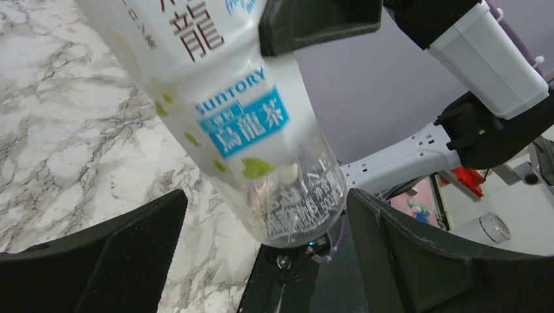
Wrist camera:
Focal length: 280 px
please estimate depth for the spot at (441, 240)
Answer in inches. Its depth is about 3.1 inches.
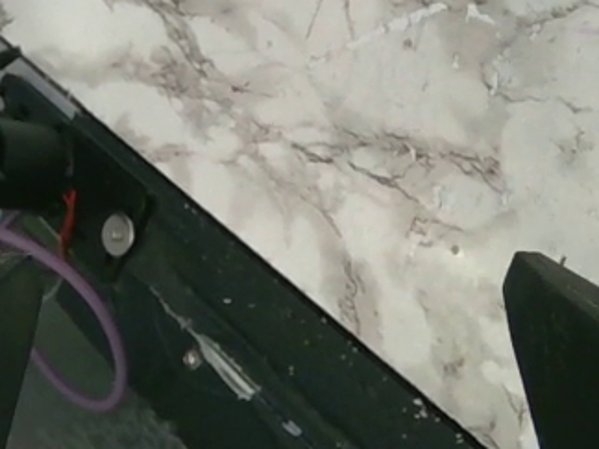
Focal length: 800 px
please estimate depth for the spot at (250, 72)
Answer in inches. Its depth is about 18.9 inches.
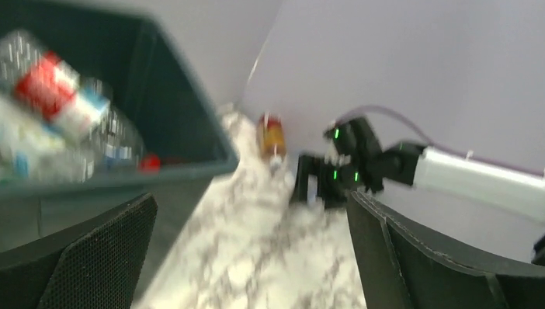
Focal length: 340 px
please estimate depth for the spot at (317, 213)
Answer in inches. Its depth is about 33.8 inches.
